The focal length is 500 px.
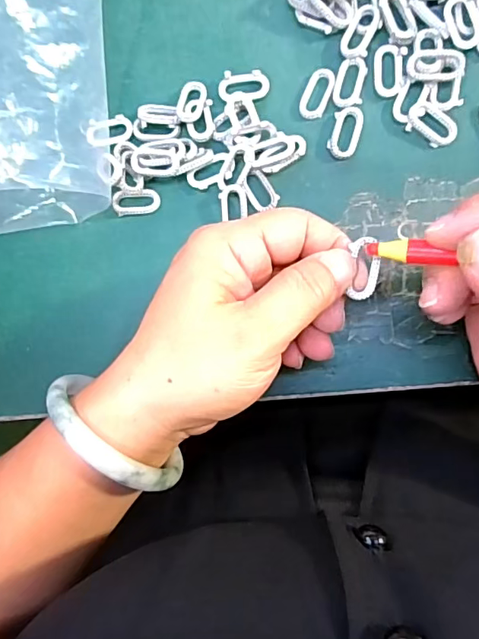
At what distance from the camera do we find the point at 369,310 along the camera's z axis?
0.808 feet

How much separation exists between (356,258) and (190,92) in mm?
129

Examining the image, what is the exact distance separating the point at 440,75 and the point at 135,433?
21.4 cm

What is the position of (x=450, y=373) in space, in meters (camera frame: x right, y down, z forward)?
(0.099, 0.026, 0.240)

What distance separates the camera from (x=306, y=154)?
0.25 m

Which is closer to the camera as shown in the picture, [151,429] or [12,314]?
[151,429]

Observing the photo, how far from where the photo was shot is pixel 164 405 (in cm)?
18.0

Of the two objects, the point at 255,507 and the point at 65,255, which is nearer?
the point at 255,507

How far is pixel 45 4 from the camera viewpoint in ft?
0.81

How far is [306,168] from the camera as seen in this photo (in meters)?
0.25

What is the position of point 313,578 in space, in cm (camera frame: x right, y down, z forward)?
(2.3, 8.0, 15.2)

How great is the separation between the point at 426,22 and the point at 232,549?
0.824ft

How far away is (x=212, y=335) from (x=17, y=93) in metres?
0.16

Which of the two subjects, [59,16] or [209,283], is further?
[59,16]

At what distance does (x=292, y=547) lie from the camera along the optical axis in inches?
6.65

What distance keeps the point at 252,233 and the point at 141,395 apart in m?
0.07

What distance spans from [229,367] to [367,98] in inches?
6.29

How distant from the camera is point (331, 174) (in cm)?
25.2

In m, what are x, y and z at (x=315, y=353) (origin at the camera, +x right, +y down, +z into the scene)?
(0.032, 0.015, 0.215)

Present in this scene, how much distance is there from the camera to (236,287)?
7.42 inches

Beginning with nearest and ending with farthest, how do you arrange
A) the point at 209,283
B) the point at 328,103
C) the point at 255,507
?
1. the point at 209,283
2. the point at 255,507
3. the point at 328,103

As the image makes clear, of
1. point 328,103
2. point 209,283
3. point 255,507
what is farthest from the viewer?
point 328,103

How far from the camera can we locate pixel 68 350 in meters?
0.26
